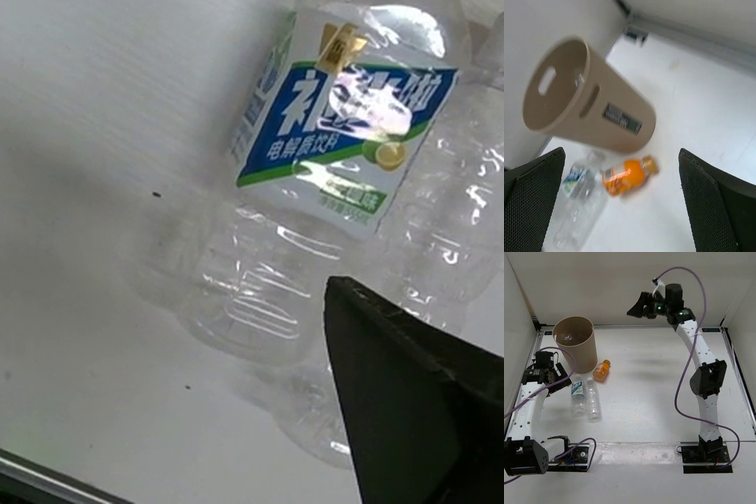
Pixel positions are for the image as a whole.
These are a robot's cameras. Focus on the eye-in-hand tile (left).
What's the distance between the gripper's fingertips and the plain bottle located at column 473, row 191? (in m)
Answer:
0.160 m
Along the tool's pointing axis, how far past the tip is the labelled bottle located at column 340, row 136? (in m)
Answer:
0.083 m
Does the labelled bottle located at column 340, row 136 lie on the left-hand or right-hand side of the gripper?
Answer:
right
